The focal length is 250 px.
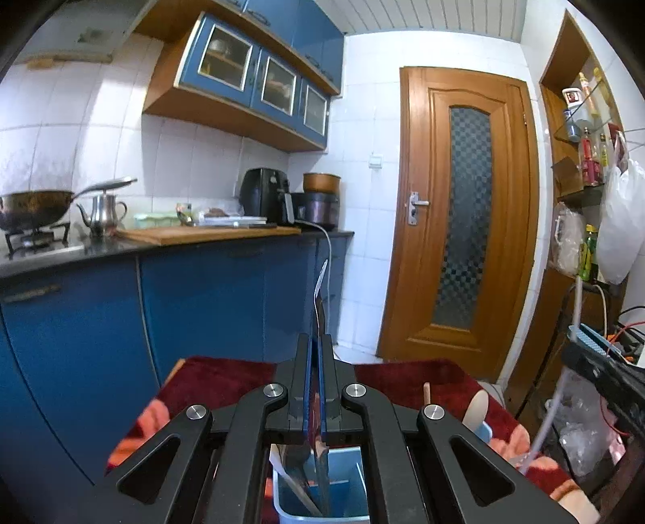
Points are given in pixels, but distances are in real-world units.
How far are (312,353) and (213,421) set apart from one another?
0.058m

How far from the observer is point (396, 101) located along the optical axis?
3.970 ft

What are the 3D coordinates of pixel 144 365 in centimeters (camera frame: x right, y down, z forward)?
(-44.8, 23.3, 50.3)

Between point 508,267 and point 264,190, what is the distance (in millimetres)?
1343

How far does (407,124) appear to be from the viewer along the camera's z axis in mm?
1157

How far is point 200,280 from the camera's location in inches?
25.35

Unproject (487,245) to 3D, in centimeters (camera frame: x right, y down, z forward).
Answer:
(93.1, -16.8, 112.3)

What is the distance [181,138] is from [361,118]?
1078 mm

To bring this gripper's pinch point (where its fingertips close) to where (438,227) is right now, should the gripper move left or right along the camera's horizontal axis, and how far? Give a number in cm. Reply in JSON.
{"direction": "right", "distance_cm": 64.9}

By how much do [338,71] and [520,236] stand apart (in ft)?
5.013

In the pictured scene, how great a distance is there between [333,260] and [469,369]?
108.0 cm

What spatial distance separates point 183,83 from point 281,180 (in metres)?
0.664

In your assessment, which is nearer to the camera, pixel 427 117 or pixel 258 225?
pixel 258 225

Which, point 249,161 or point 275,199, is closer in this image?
point 275,199

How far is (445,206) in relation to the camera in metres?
1.167

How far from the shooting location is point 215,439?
0.062 metres

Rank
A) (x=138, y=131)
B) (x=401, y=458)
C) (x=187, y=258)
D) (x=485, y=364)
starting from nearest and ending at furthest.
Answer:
(x=401, y=458)
(x=187, y=258)
(x=138, y=131)
(x=485, y=364)

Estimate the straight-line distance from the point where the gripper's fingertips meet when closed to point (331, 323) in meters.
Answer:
1.457

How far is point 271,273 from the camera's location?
928mm

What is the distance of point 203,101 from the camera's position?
71.3 centimetres

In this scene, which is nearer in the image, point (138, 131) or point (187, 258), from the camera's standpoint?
point (187, 258)

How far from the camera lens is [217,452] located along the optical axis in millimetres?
61

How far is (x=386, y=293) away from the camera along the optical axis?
4.762 feet

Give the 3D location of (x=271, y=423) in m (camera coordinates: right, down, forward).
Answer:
(-0.014, 0.046, 0.067)

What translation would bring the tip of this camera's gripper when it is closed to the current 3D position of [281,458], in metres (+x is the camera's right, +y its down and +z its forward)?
(-0.024, 0.089, 0.004)

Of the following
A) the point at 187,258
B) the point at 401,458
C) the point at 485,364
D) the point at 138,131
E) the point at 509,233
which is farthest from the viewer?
the point at 485,364

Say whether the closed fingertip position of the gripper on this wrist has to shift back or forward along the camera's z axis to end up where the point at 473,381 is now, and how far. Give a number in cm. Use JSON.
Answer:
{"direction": "forward", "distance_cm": 25.5}
